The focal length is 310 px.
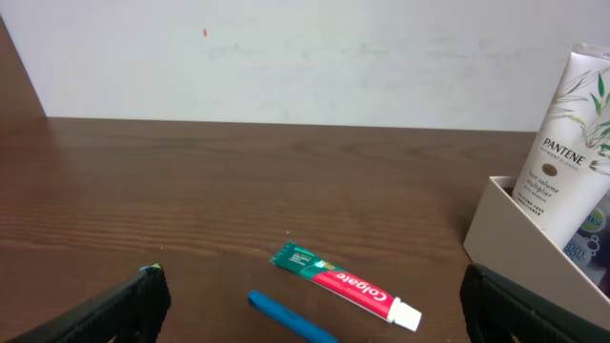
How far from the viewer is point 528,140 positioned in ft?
1.887

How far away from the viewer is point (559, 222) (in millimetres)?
240

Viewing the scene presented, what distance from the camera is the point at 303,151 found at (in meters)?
0.523

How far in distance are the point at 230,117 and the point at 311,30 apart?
0.228 metres

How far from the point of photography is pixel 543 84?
0.561 meters

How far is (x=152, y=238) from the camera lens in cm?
34.3

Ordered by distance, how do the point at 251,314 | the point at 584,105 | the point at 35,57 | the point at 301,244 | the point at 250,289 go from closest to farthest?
the point at 584,105, the point at 251,314, the point at 250,289, the point at 301,244, the point at 35,57

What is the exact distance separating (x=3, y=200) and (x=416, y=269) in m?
0.514

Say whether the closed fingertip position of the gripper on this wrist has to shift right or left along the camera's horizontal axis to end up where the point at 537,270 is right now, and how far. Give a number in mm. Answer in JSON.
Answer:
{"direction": "right", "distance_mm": 174}

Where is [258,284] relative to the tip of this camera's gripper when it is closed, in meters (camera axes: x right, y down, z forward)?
(-0.046, 0.073, 0.199)

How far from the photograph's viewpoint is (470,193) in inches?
16.82

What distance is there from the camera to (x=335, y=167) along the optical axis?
48.2cm

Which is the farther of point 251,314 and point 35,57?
point 35,57

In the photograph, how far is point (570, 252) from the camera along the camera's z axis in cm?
26.5

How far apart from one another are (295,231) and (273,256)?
0.045 meters

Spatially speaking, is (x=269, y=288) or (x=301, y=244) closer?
(x=269, y=288)

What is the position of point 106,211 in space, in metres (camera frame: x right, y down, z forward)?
(-0.251, 0.048, 0.382)

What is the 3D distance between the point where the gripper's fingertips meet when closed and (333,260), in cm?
23.5

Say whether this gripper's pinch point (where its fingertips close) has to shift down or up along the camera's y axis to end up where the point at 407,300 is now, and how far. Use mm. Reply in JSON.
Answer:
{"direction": "down", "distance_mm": 84}

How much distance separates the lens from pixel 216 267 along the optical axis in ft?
1.017

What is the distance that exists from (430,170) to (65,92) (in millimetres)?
692

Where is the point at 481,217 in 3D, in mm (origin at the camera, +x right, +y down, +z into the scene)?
(172, 45, 305)

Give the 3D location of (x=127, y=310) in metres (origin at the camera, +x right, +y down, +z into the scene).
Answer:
(-0.044, 0.033, 0.074)

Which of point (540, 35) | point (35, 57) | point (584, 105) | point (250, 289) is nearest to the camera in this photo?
point (584, 105)

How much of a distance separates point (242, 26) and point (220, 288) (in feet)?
1.407

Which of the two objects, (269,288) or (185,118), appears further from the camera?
(185,118)

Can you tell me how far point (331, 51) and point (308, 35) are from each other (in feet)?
0.158
